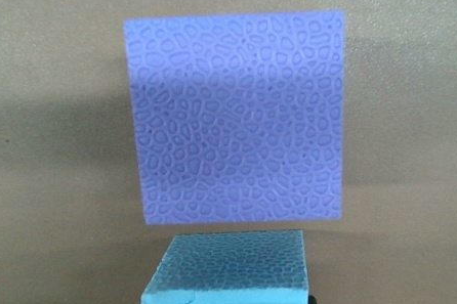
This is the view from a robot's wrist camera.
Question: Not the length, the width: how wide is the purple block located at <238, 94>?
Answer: Close to 5.8 cm.

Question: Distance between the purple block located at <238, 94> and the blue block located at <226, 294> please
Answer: Around 6.8 cm, point to point.

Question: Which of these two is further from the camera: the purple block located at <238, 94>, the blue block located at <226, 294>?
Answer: It would be the blue block.

